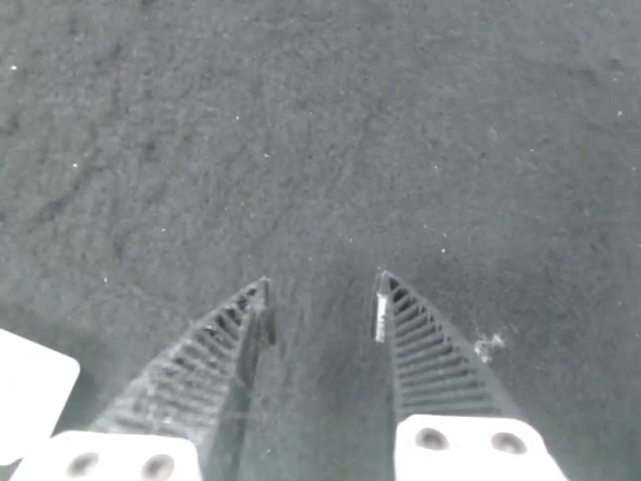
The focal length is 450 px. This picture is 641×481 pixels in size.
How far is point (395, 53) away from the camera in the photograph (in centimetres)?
16.8

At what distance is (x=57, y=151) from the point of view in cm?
16.2

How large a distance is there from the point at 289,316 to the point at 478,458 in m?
0.087

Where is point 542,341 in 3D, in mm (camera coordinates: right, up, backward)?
(73, -35, -148)

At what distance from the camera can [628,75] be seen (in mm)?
165

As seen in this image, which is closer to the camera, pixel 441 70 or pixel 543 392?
pixel 543 392

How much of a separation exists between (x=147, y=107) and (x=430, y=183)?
105 millimetres

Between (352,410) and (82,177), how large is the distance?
0.121 m

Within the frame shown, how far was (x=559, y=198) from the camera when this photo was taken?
0.515ft

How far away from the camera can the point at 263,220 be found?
0.157 metres

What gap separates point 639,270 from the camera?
152mm

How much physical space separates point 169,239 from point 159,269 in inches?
0.41

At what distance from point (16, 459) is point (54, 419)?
1.6 cm

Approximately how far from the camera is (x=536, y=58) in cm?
16.7

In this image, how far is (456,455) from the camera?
7.1 centimetres

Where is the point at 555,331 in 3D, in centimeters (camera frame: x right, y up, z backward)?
(7.8, -3.2, -14.8)

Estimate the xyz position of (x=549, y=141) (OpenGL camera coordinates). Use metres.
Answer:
(0.083, 0.032, -0.161)

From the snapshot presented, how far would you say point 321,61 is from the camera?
167 millimetres

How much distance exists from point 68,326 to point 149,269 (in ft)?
0.105
